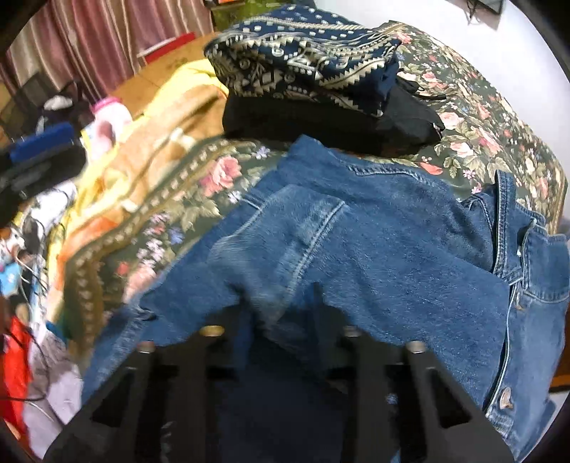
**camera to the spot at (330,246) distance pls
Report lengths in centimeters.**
12.3 cm

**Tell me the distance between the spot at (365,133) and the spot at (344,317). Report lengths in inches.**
7.2 in

